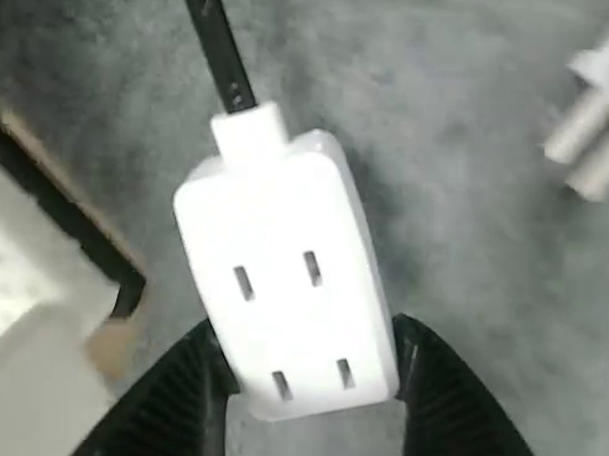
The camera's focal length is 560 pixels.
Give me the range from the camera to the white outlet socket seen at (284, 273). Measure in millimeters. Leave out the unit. 100
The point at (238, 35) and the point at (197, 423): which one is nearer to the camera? point at (197, 423)
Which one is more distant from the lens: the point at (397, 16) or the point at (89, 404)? point at (89, 404)
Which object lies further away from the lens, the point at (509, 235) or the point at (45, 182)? point at (45, 182)
